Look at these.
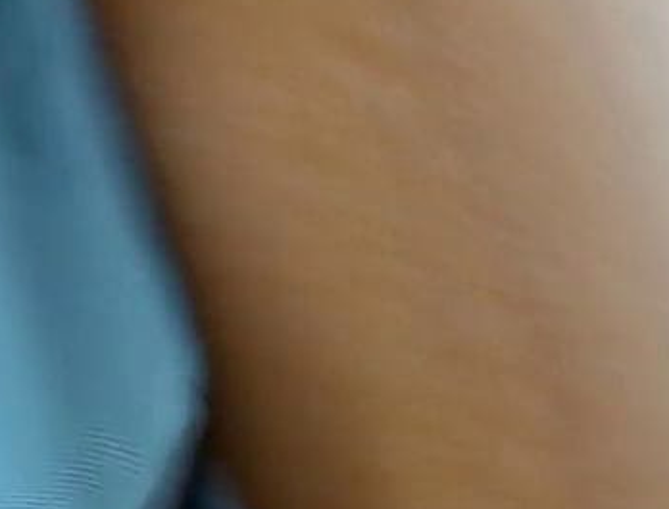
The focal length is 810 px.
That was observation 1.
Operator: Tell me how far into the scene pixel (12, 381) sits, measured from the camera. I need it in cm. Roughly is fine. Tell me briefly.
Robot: The range from the camera to pixel (12, 381) is 17 cm.
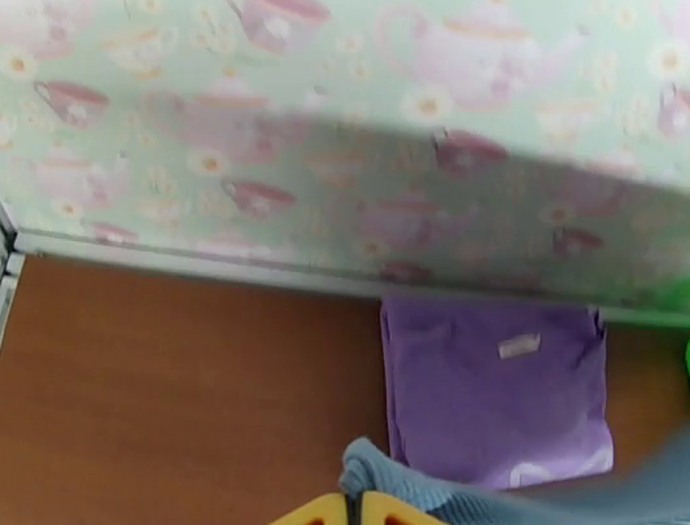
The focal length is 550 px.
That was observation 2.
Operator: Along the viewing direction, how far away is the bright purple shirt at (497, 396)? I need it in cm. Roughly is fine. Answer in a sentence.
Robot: Measured from the camera, the bright purple shirt at (497, 396) is 51 cm away.
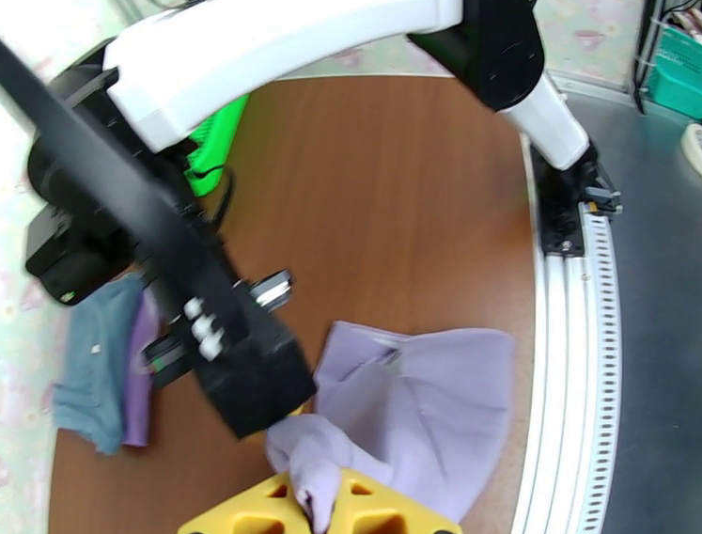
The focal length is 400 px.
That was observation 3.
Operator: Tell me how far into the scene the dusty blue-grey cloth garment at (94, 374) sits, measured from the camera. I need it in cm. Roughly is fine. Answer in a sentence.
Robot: Relative to the camera, the dusty blue-grey cloth garment at (94, 374) sits at a depth of 45 cm.
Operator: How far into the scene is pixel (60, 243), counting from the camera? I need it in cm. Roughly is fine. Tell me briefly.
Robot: The depth of pixel (60, 243) is 19 cm.
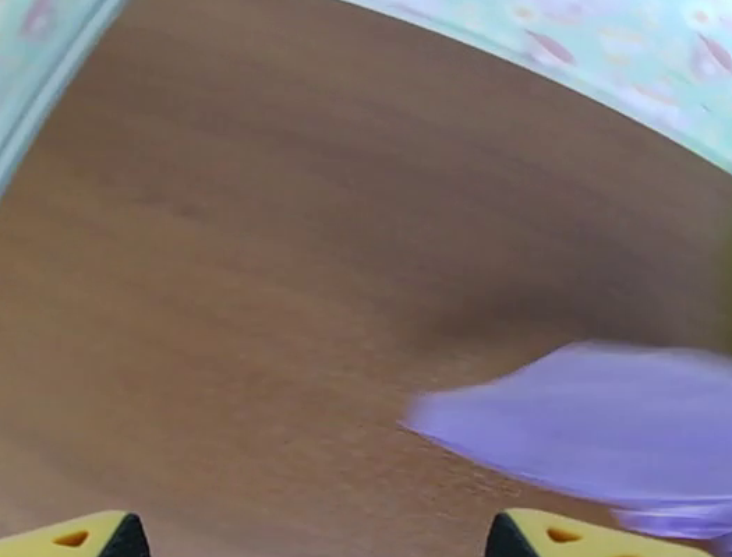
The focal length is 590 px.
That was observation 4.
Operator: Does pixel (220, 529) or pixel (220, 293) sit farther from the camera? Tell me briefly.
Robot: For pixel (220, 529) versus pixel (220, 293), the deeper object is pixel (220, 293).
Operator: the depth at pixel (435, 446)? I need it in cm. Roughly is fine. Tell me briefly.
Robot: Looking through the camera, pixel (435, 446) is about 40 cm away.
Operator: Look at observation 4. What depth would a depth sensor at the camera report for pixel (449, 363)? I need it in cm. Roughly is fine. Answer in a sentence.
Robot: Relative to the camera, pixel (449, 363) sits at a depth of 42 cm.
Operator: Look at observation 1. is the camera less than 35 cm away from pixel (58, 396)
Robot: yes
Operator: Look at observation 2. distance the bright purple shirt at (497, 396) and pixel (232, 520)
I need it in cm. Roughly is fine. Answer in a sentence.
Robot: The real-world distance between the bright purple shirt at (497, 396) and pixel (232, 520) is approximately 28 cm.
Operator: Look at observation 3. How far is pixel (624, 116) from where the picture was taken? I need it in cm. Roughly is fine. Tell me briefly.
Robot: The photo places pixel (624, 116) at a depth of 56 cm.
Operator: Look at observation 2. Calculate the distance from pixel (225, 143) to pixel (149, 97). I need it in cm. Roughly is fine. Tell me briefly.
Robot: Going straight from pixel (225, 143) to pixel (149, 97) covers 7 cm.
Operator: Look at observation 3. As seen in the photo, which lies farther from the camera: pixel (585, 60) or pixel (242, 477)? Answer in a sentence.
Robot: Of pixel (585, 60) and pixel (242, 477), the more distant from the viewpoint is pixel (585, 60).
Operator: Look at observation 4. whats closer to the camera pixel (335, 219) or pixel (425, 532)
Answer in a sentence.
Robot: Of pixel (335, 219) and pixel (425, 532), the shallower in depth is pixel (425, 532).
